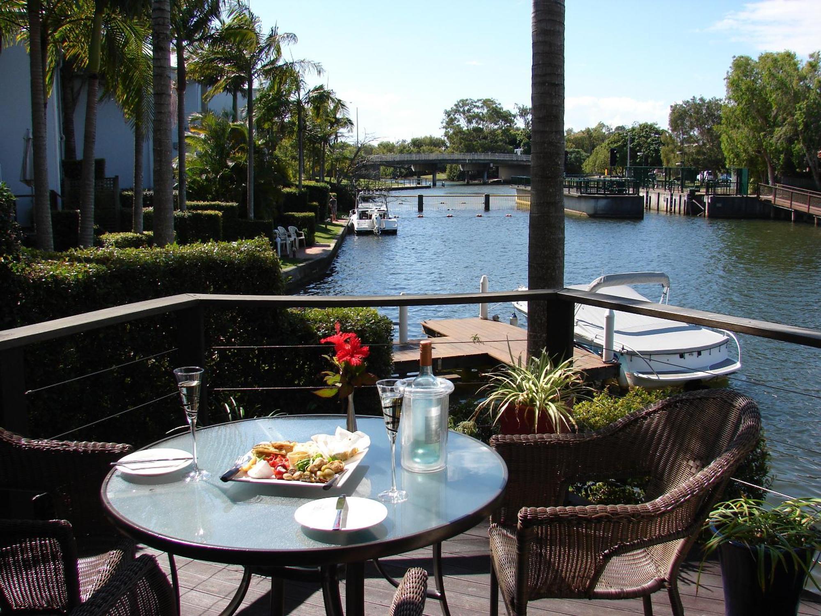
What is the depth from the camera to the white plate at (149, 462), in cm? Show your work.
Opposite edges: (114, 464), (193, 460)
Actual span across the view ≈ 23.7 cm
Span in pixels = √((193 - 114)² + (464 - 460)²) = 79 px
Focal length ≈ 710 px
Distance = focal length × actual span / span in pixels = 710 × 23.7 / 79 = 213.0 cm
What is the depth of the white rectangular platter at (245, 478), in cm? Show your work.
Opposite edges: (230, 480), (361, 460)
Actual span across the view ≈ 36.3 cm
Span in pixels = √((361 - 230)² + (480 - 460)²) = 133 px
Distance = focal length × actual span / span in pixels = 710 × 36.3 / 133 = 193.8 cm
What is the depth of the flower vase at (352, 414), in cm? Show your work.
Opposite edges: (349, 393), (352, 432)
Actual span across the view ≈ 12.8 cm
Span in pixels = √((352 - 349)² + (432 - 393)²) = 39 px
Distance = focal length × actual span / span in pixels = 710 × 12.8 / 39 = 233.0 cm
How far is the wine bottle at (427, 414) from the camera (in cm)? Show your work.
Opposite edges: (426, 340), (425, 471)
Actual span across the view ≈ 38.5 cm
Span in pixels = √((426 - 425)² + (471 - 340)²) = 131 px
Distance = focal length × actual span / span in pixels = 710 × 38.5 / 131 = 208.7 cm
